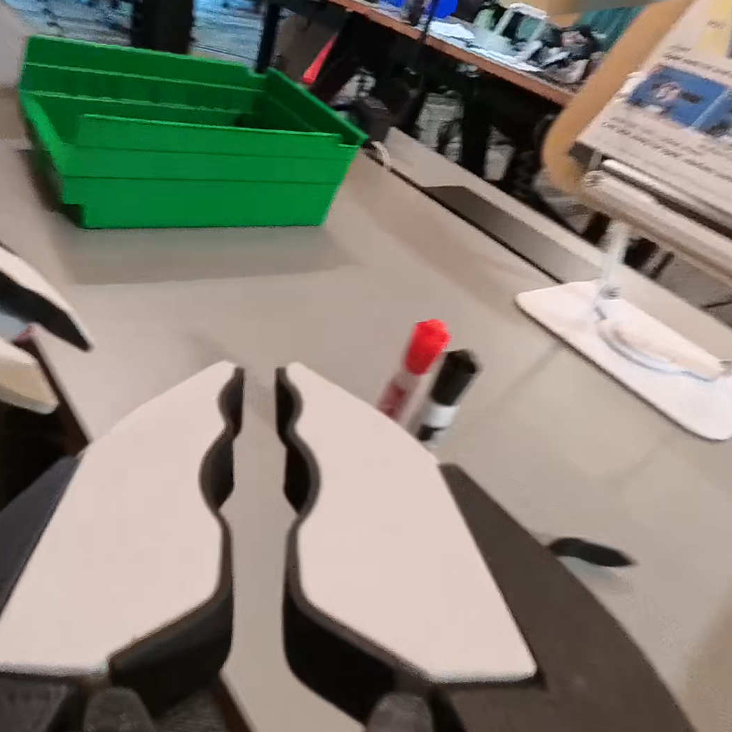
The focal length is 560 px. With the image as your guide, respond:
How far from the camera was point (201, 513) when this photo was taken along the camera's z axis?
81mm

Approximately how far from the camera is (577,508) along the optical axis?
41.7 cm

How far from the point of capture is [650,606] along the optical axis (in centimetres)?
36.8

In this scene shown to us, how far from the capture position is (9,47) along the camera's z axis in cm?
63.4

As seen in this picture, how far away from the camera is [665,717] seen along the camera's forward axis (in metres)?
0.066

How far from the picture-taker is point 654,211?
519mm

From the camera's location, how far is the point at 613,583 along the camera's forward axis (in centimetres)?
37.2

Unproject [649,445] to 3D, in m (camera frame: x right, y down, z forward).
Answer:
(0.220, 0.069, 0.512)

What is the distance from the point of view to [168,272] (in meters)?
0.469

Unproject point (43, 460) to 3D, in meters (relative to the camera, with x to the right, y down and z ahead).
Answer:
(-0.245, 0.072, 0.382)

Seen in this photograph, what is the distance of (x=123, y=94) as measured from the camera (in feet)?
1.973
